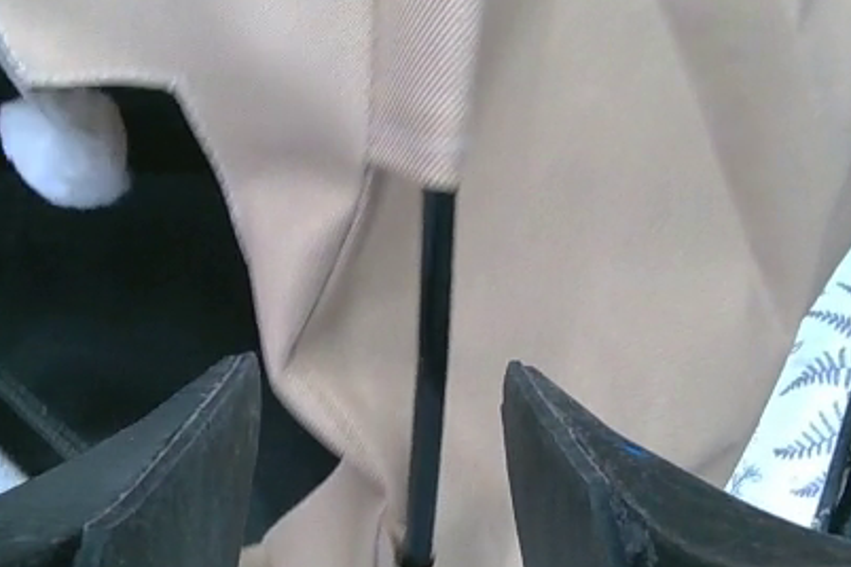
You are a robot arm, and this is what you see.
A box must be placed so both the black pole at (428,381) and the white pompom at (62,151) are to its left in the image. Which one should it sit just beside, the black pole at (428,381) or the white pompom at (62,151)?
the black pole
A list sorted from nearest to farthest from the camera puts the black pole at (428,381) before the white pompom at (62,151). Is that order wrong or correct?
correct
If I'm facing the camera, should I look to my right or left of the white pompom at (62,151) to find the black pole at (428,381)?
left
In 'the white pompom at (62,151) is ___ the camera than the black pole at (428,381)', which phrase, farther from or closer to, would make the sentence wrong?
closer to
